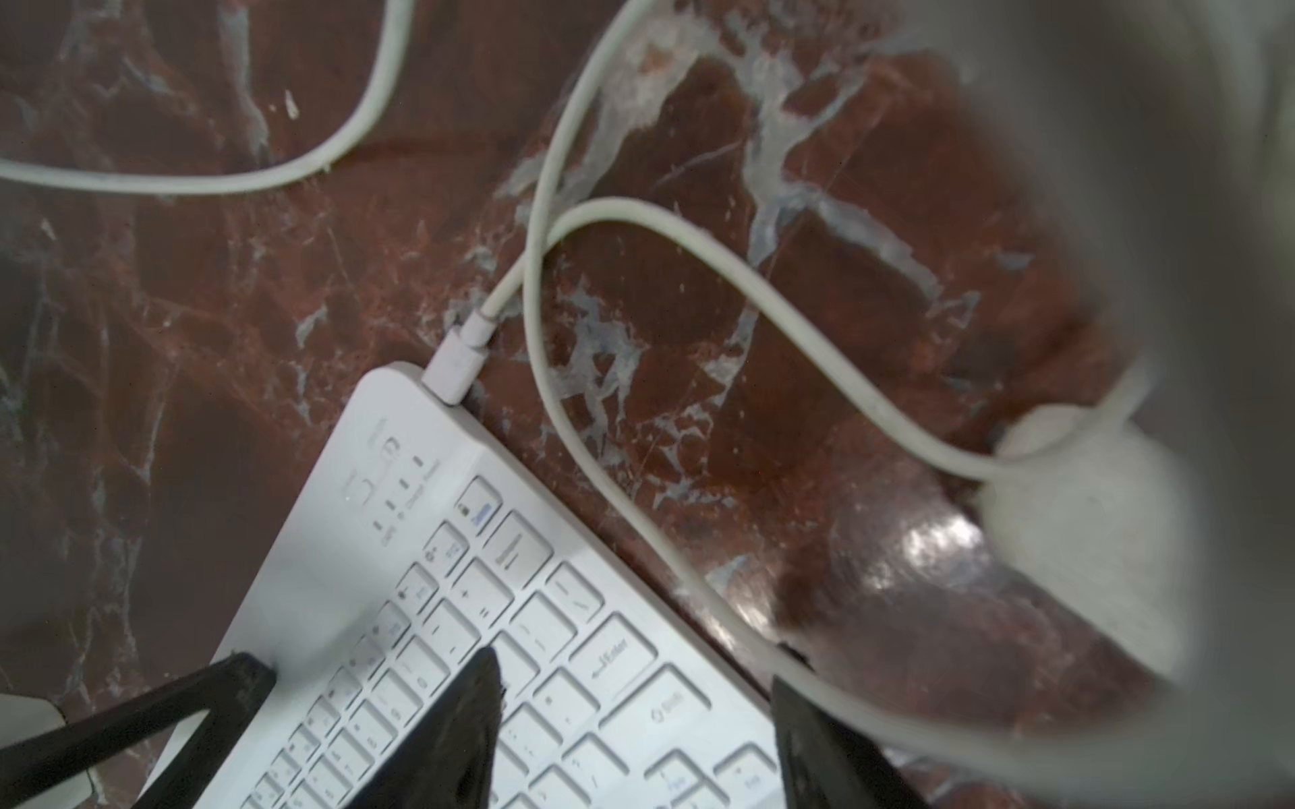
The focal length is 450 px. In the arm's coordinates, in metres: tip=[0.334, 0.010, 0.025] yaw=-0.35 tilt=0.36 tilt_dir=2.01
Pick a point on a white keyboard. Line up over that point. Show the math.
White keyboard: pixel (429, 557)
Spot straight below the gripper: (651, 620)
Error right in the picture ≈ -0.062 m
Error up in the picture ≈ 0.006 m
Picture right, in the arm's axes = (cos(yaw), sin(yaw)) = (cos(-0.35), sin(-0.35)) = (0.939, -0.343)
Picture up, in the arm's axes = (-sin(yaw), cos(yaw)) = (0.343, 0.939)
Move = error right · picture right + error up · picture up = -0.062 · (0.939, -0.343) + 0.006 · (0.343, 0.939) = (-0.056, 0.027) m
Target = tip + move = (0.334, 0.010) + (-0.056, 0.027) = (0.278, 0.037) m
Distance to move = √((-0.056)² + 0.027²) = 0.062 m
Lined up before the move (within 0.02 m)? 0.062 ≥ 0.02, so no
